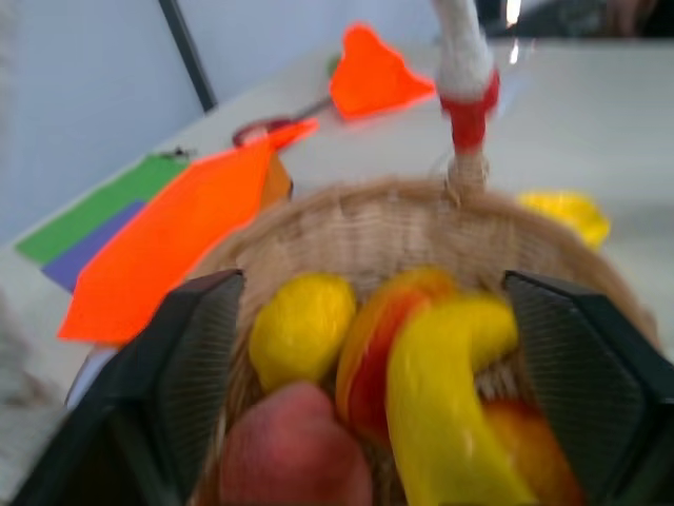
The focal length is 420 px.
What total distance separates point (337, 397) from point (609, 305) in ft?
0.487

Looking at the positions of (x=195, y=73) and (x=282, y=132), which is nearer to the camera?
(x=282, y=132)

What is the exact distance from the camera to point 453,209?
22.9cm

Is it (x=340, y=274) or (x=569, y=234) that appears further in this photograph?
(x=340, y=274)

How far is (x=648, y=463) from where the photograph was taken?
6.0 cm

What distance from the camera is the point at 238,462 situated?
0.563 feet

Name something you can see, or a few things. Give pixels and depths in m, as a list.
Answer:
- pink fruit [295,448]: 0.170 m
- red-orange fruit [372,348]: 0.200 m
- small round yellow fruit [301,330]: 0.228 m

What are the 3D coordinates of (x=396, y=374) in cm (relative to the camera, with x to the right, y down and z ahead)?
(2.2, 4.3, 15.1)

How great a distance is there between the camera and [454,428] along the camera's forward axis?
0.407ft

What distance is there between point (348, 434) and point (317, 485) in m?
0.031

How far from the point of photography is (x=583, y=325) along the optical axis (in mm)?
71

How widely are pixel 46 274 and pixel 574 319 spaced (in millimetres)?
469

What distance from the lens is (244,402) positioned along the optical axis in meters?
0.234

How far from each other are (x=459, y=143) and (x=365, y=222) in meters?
0.078

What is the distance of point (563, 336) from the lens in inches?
3.02

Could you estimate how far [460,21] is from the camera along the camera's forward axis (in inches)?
5.99

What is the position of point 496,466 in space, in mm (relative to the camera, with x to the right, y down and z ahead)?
(44, 58, 113)

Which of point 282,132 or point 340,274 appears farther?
point 282,132
